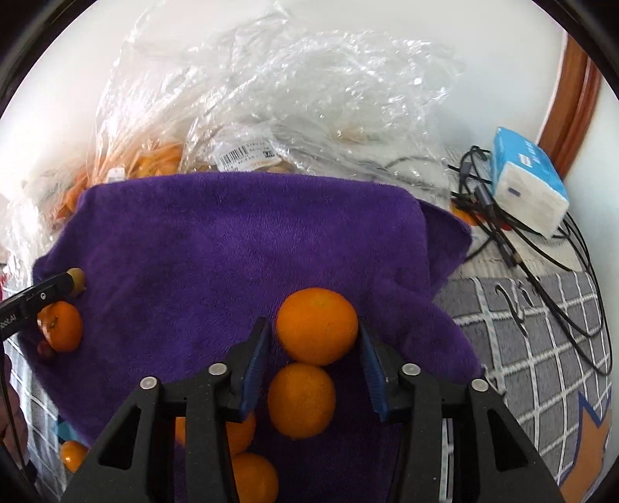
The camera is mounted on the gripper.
Checking pixel 267,168 against pixel 147,361, the one with less depth is pixel 147,361.
Checking pixel 136,135 against pixel 153,260, the farther from the camera turns out to be pixel 136,135.
The estimated depth of pixel 251,99 from the camera is 0.18 meters.
In camera coordinates, pixel 240,450 has a depth of 0.08 meters.
